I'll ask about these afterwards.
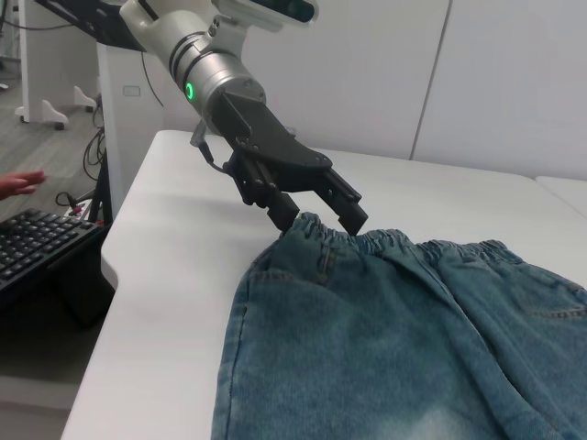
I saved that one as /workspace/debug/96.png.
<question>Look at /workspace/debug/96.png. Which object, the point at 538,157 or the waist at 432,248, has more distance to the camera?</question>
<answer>point at 538,157</answer>
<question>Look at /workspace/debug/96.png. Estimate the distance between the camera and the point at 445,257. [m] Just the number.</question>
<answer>0.545</answer>
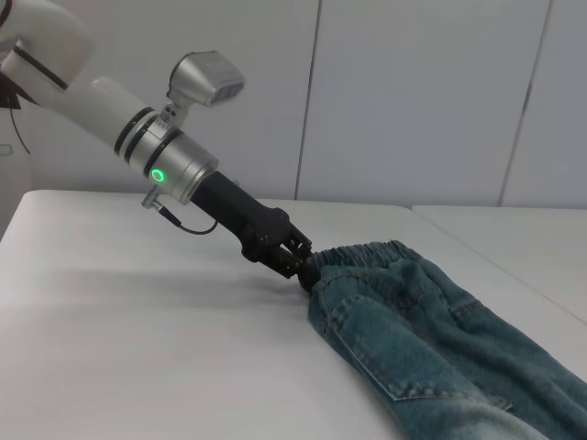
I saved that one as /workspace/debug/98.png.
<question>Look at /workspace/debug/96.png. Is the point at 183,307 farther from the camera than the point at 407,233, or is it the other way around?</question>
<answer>point at 407,233</answer>
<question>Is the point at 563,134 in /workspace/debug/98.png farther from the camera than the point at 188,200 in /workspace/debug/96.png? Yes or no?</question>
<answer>yes</answer>
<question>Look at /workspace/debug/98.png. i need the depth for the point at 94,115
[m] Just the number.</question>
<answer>0.483</answer>
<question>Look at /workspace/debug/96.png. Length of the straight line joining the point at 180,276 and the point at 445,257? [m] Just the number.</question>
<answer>0.256</answer>
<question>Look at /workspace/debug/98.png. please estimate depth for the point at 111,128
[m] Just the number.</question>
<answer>0.488</answer>
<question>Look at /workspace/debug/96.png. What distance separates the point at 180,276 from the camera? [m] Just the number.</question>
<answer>0.458</answer>
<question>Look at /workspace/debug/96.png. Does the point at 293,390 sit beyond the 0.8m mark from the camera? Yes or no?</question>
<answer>no</answer>
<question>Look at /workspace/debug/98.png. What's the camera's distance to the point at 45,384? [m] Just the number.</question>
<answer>0.386</answer>
